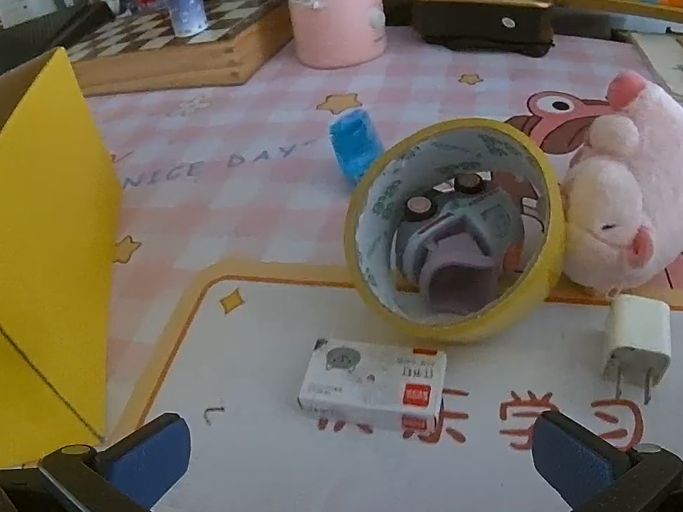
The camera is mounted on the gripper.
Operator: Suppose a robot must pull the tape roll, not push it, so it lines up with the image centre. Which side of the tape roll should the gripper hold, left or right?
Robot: left
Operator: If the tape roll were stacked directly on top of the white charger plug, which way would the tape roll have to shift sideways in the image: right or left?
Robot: right
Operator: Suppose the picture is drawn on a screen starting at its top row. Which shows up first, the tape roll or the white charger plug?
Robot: the tape roll
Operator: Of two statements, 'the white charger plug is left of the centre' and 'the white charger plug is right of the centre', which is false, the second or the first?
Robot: the first
